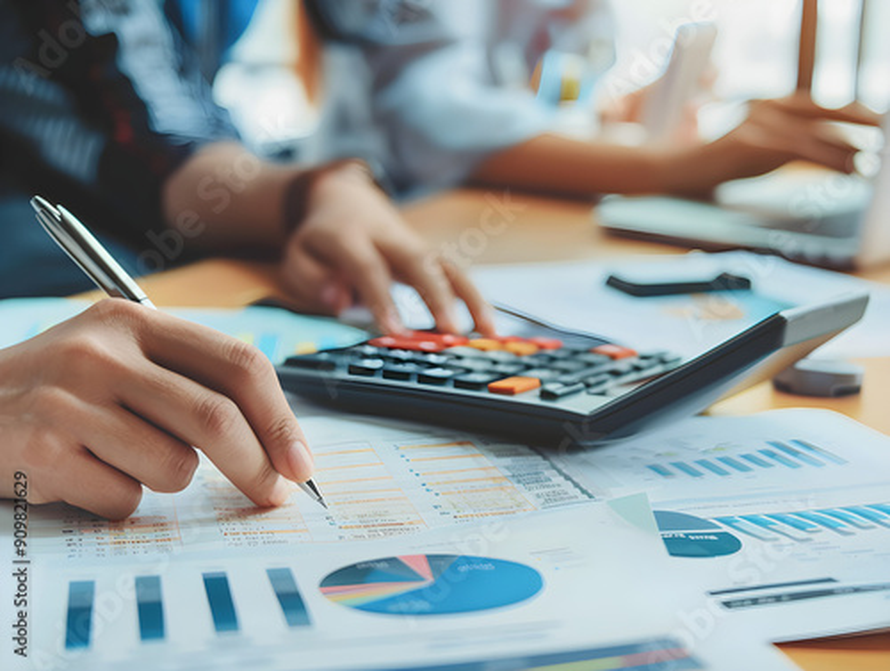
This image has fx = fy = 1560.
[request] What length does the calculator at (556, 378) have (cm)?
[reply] 17.7
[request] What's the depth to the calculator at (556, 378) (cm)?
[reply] 48.7
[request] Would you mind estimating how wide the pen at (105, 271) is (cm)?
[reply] 0.8
